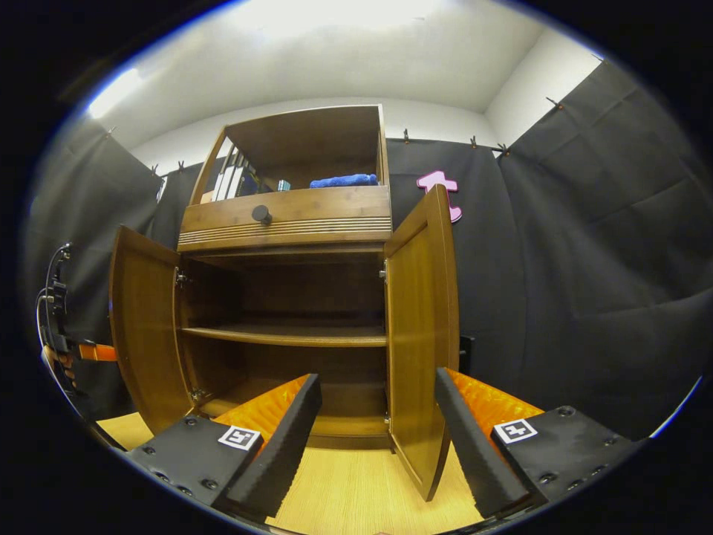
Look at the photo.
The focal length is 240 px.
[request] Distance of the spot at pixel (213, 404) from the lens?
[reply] about 0.470 meters
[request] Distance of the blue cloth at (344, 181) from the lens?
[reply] about 0.580 meters
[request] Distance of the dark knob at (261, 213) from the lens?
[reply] about 0.490 meters
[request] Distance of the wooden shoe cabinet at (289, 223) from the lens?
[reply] about 0.523 meters
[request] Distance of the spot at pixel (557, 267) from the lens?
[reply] about 0.719 meters
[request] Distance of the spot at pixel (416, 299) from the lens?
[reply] about 0.307 meters
